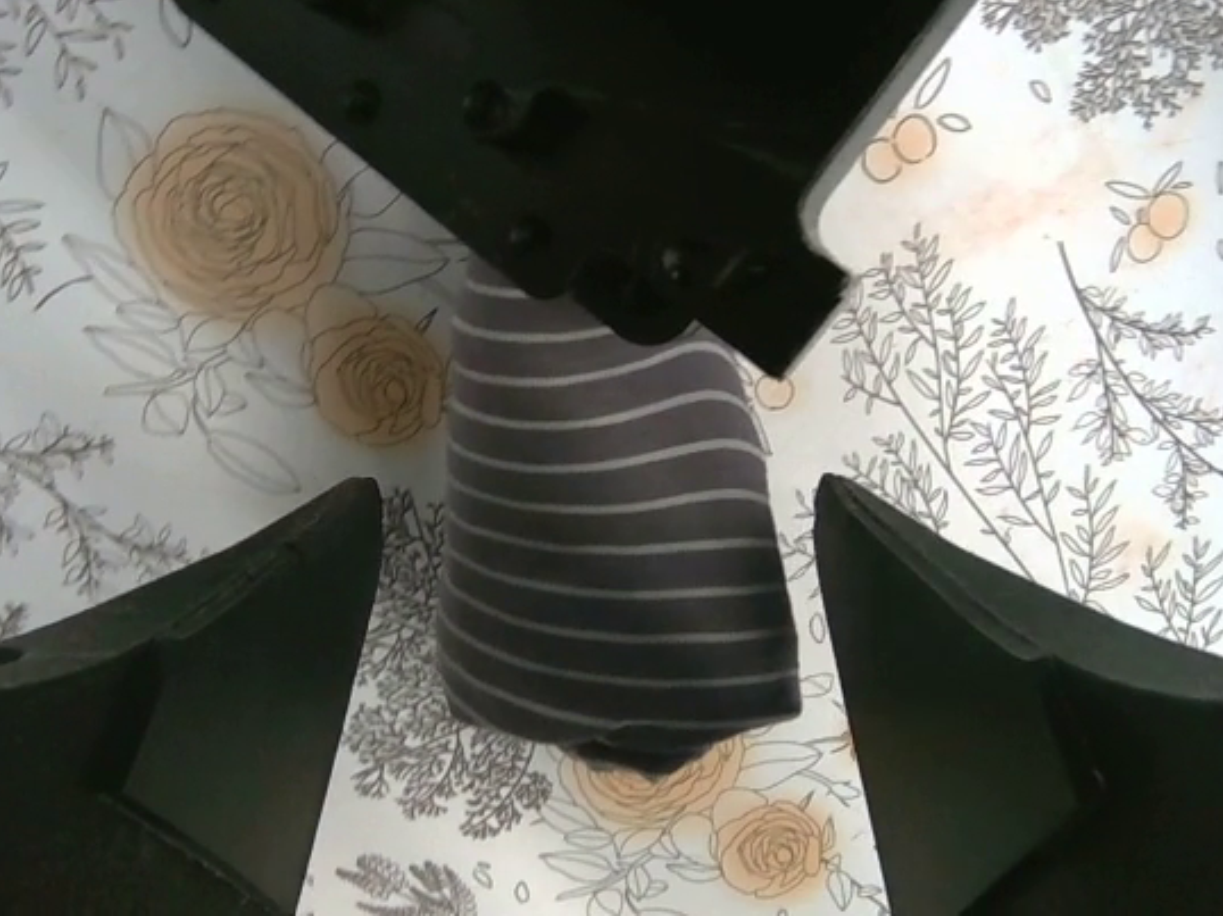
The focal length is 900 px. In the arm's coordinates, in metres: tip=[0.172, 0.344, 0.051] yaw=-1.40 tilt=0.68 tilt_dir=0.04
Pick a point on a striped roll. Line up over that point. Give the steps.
Striped roll: pixel (617, 630)
Where the gripper would land: (597, 495)
Gap right in the image ≈ 0.000 m
Gap up in the image ≈ -0.012 m
Image right, in the arm's axes = (cos(yaw), sin(yaw)) = (cos(-1.40), sin(-1.40)) = (0.170, -0.985)
Image up, in the arm's axes = (-sin(yaw), cos(yaw)) = (0.985, 0.170)
Move = gap right × image right + gap up × image up = 0.000 × (0.170, -0.985) + (-0.012) × (0.985, 0.170) = (-0.012, -0.002) m
Goal = tip + move = (0.172, 0.344) + (-0.012, -0.002) = (0.160, 0.342) m
Length of the move = √((-0.012)² + (-0.002)²) = 0.012 m
Lined up already (within 0.02 m)? 0.012 < 0.02, so yes
